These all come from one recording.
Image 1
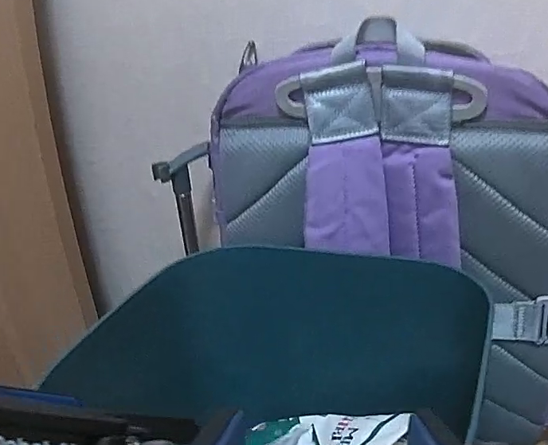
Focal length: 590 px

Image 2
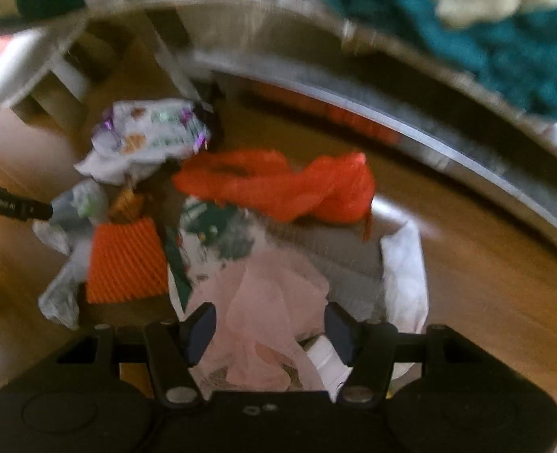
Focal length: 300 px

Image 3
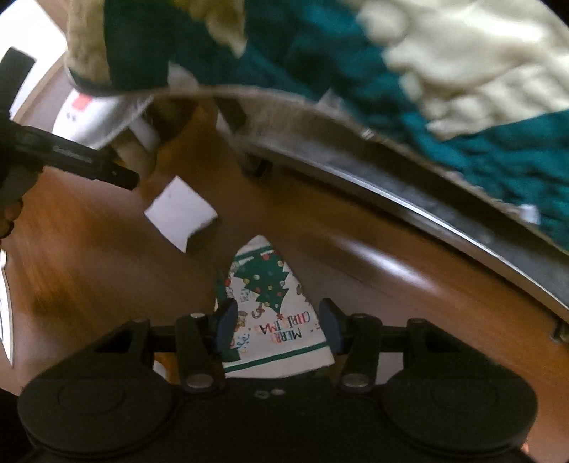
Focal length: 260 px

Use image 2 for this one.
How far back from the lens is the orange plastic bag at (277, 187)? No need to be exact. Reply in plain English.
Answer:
About 10 inches from the camera.
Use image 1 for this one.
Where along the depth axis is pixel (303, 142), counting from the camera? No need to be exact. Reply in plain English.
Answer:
Roughly 18 inches from the viewpoint.
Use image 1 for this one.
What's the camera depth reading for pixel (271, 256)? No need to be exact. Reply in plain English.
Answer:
Somewhere near 17 inches.
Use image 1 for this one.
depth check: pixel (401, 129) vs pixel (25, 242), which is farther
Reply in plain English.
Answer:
I think pixel (25, 242).
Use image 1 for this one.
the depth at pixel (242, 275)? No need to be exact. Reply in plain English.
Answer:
It's roughly 17 inches from the lens.
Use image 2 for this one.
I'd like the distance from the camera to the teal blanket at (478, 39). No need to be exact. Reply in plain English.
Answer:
Approximately 3 inches.
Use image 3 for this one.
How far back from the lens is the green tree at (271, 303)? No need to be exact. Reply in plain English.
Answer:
It's about 12 inches away.
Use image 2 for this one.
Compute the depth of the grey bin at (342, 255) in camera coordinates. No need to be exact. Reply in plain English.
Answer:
The grey bin at (342, 255) sits about 12 inches away.
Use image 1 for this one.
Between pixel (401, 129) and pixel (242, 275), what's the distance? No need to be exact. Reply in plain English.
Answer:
roughly 6 inches
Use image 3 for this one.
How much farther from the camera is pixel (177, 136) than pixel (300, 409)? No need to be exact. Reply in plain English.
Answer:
Pixel (177, 136) is 16 inches farther back.
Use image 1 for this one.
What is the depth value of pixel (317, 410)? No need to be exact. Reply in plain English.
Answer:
18 inches or so.
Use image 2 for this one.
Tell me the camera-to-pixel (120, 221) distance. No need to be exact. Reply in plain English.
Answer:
Its depth is about 12 inches.
